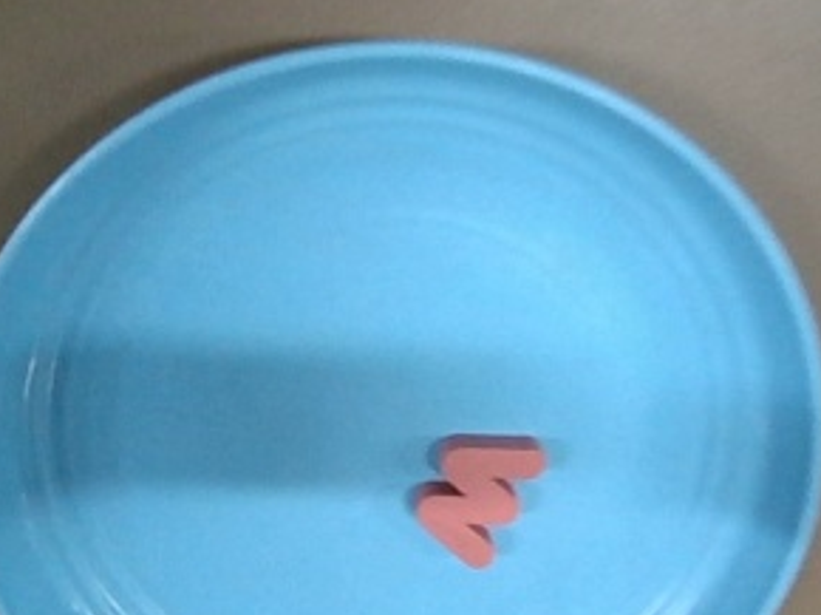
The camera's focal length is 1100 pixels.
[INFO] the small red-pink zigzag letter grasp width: 24 millimetres
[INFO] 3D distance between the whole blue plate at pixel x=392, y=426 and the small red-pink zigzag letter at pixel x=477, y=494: 26 millimetres
